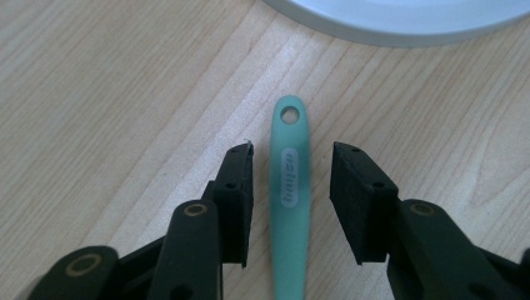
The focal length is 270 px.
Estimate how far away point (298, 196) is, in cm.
11.7
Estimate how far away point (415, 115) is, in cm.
12.1
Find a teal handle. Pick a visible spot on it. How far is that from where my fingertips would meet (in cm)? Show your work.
Where the fingertips would meet: at (288, 168), depth ~ 11.4 cm
Teal handle: at (289, 183), depth ~ 11.7 cm
Ahead = object depth - fingertip depth = 11.7 - 11.4 = 0.3 cm
Right of the fingertips ~ 0.1 cm
Down from the fingertips ~ 0.7 cm
Distance = sqrt(ahead**2 + right**2 + down**2) = sqrt(0.3**2 + 0.1**2 + 0.7**2) = 0.8 cm
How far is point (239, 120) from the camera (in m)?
0.12
